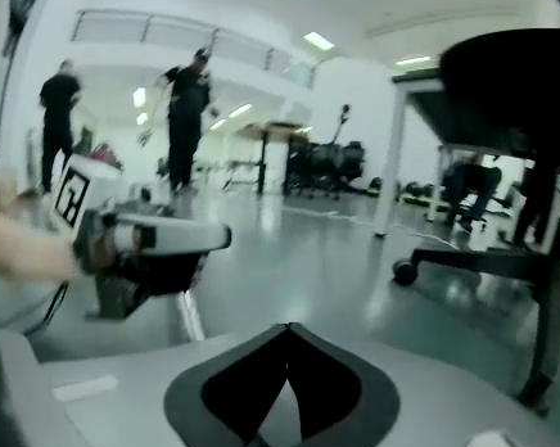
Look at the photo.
Seen from the camera, point (x=227, y=80) lies at a depth of 3.57 meters.
The picture puts point (x=391, y=158) at a depth of 0.77 meters.
The range from the camera to point (x=256, y=70) is 3.76 meters.
Of point (x=306, y=156) and point (x=461, y=279), the shallower in depth is point (x=461, y=279).
